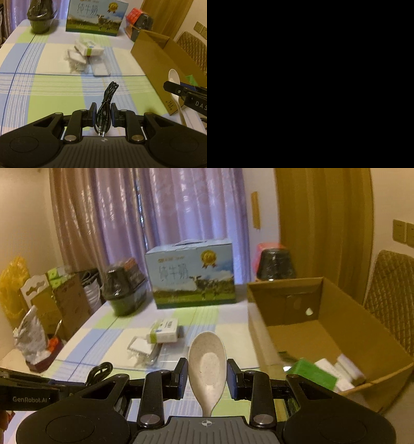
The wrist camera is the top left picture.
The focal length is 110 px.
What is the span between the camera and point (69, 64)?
0.368m

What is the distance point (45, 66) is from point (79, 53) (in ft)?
0.398

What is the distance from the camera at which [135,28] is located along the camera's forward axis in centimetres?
54.2

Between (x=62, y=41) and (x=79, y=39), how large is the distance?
0.305 ft

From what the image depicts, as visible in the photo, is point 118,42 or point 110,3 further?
point 118,42

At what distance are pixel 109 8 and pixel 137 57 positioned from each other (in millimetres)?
267

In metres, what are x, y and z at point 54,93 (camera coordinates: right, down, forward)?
(-0.129, 0.025, 0.286)

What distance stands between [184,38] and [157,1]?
400mm

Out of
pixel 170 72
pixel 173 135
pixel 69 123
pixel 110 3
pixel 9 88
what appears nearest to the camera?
pixel 173 135

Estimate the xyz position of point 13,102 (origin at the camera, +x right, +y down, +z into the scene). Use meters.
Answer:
(-0.230, 0.052, 0.226)

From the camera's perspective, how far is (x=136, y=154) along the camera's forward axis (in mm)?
49

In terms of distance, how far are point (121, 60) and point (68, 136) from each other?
1.389 ft

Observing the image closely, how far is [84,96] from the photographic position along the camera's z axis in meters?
0.306

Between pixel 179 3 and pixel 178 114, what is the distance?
0.883 metres

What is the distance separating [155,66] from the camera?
0.378 meters

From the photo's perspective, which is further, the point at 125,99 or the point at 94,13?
the point at 94,13

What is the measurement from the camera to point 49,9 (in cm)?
36.1

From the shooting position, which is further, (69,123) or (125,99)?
(125,99)

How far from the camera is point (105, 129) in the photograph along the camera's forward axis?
0.442ft

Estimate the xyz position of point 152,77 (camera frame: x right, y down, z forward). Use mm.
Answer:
(183, -23, 398)

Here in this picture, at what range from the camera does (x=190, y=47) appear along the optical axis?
0.712 m

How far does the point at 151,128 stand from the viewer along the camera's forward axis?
7.5 centimetres

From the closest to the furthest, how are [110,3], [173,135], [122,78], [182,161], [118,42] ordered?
1. [182,161]
2. [173,135]
3. [122,78]
4. [110,3]
5. [118,42]
